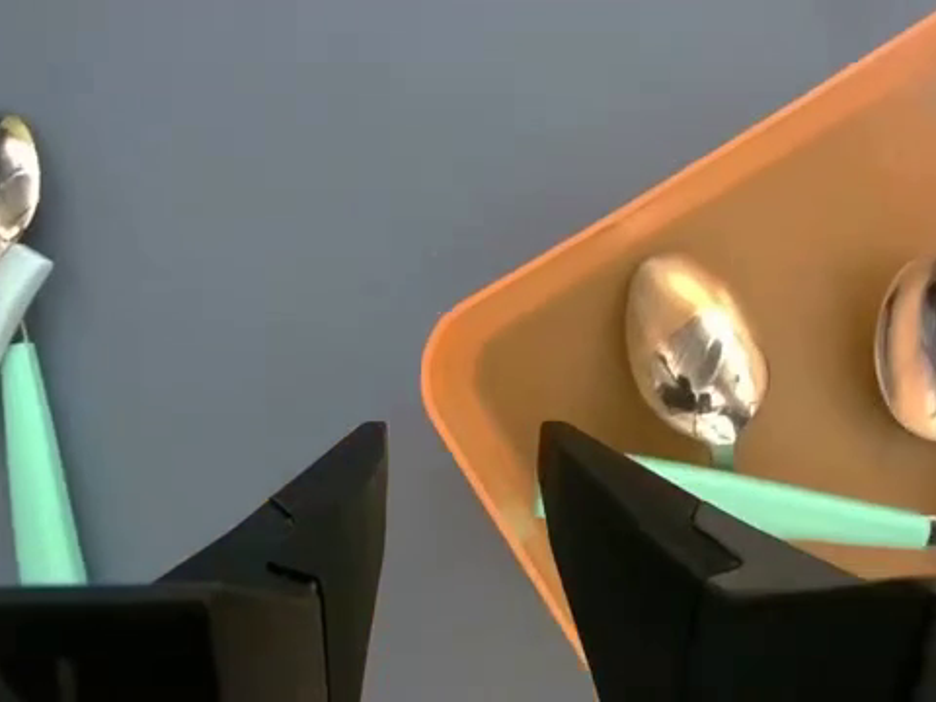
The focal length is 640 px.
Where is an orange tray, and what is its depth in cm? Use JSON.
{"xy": [886, 174], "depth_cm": 19.5}
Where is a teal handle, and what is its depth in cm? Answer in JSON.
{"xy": [45, 548], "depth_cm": 20.8}
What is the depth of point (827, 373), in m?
0.196
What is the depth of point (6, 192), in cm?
21.6
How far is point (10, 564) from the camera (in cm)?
22.3
